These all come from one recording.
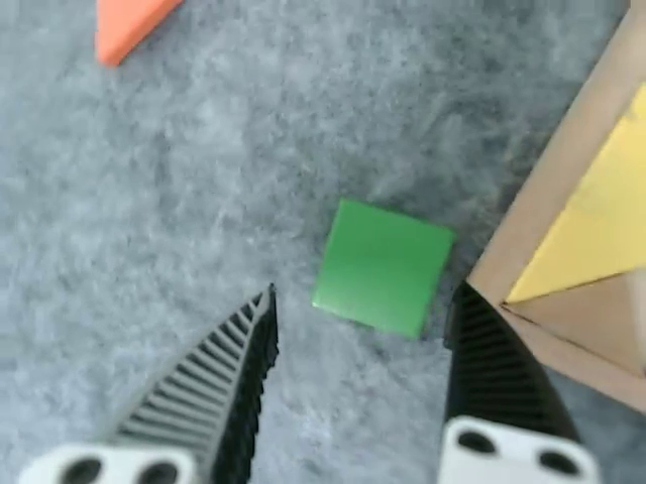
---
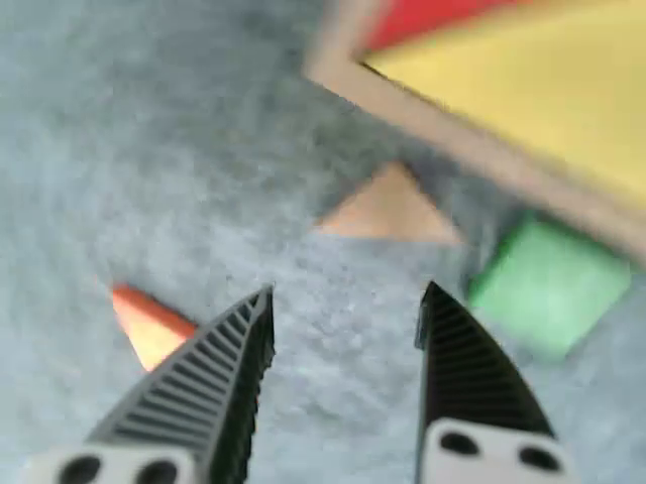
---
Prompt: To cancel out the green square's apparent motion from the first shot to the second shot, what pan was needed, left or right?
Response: right

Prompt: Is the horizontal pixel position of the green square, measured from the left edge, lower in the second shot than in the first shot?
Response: no

